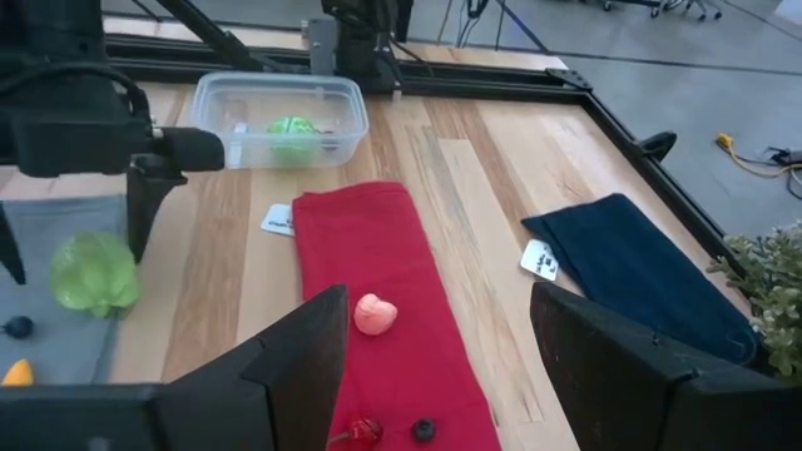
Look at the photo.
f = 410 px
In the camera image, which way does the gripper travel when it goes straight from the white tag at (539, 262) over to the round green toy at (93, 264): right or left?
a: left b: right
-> a
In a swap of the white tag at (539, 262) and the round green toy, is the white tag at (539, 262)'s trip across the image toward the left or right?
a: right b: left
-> b
